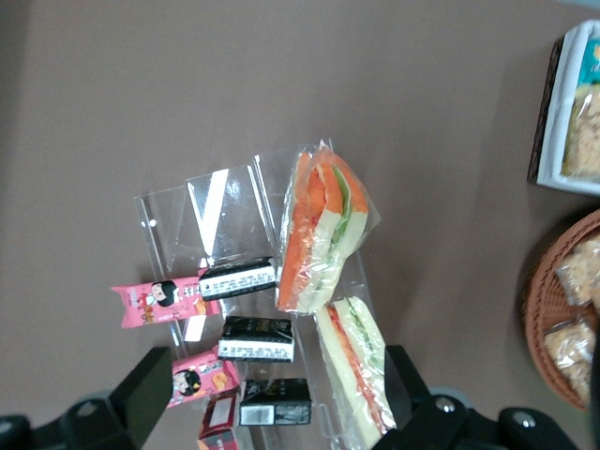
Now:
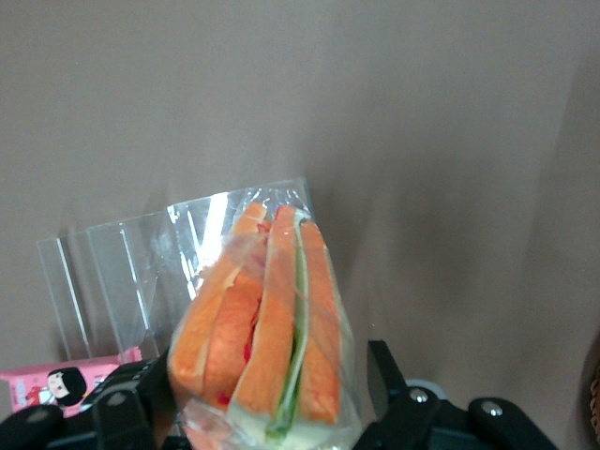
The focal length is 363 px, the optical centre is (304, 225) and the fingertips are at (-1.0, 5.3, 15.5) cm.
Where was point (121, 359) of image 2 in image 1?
[202, 270]
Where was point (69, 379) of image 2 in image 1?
[166, 288]
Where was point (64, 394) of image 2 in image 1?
[163, 298]
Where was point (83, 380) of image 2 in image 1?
[176, 288]
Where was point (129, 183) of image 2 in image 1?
[193, 156]
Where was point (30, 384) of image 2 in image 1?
[140, 292]
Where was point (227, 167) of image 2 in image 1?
[264, 143]
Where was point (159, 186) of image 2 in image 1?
[215, 157]
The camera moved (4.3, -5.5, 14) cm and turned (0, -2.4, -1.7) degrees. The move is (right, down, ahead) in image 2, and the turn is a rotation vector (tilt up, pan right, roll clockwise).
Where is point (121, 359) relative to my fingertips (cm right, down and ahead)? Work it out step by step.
Match in image 1: (202, 270)
Lens distortion: small
Corrected for the turn = (202, 270) rotated by (0, 2.4, 1.7) degrees = (217, 267)
Parallax in x = 217 - 121 = 96 px
Pixels from centre = 217 - 304 = -87 px
Depth = (focal length * move right - pixels from centre * move ahead) / parallax = (363 * 4.3 - (-87) * 14) / 96 = (1560.9 - (-1218)) / 96 = 2778.9 / 96 = 28.9 cm
Right of the camera: about -14.7 cm
Down from the camera: about 10.9 cm
Offset = (right, down, depth) - fingertips = (-14.7, 10.9, 28.9) - (-1.0, 5.3, 15.5) = (-13.7, 5.6, 13.4) cm
Between the fingers? no
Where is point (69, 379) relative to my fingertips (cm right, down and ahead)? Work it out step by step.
Match in image 1: (166, 288)
Lens distortion: small
Corrected for the turn = (166, 288) rotated by (0, 2.4, 1.7) degrees = (181, 283)
Parallax in x = 181 - 69 = 112 px
Pixels from centre = 181 - 304 = -123 px
Depth = (focal length * move right - pixels from centre * move ahead) / parallax = (363 * 4.3 - (-123) * 14) / 112 = (1560.9 - (-1722)) / 112 = 3282.9 / 112 = 29.3 cm
Right of the camera: about -19.2 cm
Down from the camera: about 12.6 cm
Offset = (right, down, depth) - fingertips = (-19.2, 12.6, 29.3) - (-1.0, 5.3, 15.5) = (-18.2, 7.3, 13.8) cm
Between the fingers? no
